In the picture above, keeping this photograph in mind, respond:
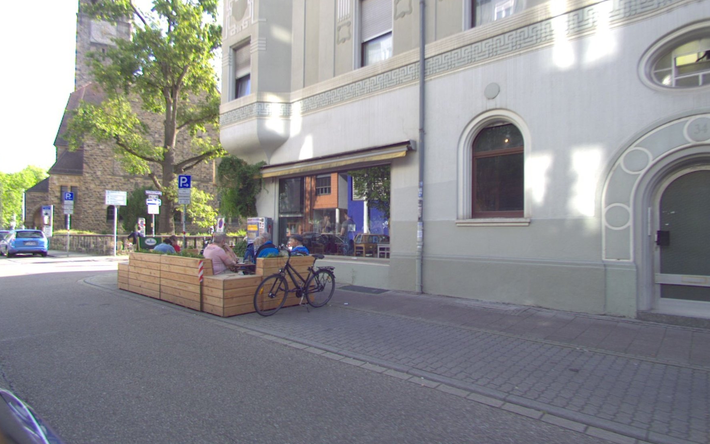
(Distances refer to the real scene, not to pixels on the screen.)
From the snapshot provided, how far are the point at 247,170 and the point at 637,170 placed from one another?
10.0 meters

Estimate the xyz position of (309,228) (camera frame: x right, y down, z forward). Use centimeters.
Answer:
(-135, 20, 1186)

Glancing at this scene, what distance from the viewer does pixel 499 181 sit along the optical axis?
11.8m

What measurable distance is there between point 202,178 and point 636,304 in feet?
137

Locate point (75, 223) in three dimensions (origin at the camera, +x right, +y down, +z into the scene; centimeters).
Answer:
(-2742, 13, 3929)

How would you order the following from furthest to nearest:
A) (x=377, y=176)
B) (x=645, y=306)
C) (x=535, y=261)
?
1. (x=377, y=176)
2. (x=535, y=261)
3. (x=645, y=306)

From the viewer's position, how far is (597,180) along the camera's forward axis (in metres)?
6.67

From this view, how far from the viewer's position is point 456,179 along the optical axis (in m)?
8.38

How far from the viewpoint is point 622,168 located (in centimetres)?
646

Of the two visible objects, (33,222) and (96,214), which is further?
(33,222)

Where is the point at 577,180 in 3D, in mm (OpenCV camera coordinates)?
(3799, -695, 6863)

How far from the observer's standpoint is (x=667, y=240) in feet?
20.4

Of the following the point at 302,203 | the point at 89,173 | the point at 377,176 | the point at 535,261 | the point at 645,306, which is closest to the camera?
the point at 645,306

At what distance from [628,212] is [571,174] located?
105 centimetres

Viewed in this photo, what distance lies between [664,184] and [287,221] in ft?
30.9

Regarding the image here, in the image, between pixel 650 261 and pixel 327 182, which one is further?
pixel 327 182

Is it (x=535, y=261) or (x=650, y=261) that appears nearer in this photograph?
(x=650, y=261)

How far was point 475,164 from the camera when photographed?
845cm

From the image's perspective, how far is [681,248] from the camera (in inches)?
243

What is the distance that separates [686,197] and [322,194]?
42.1ft

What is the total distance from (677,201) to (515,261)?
257cm

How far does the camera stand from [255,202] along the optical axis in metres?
13.0

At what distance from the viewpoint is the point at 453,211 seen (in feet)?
27.5
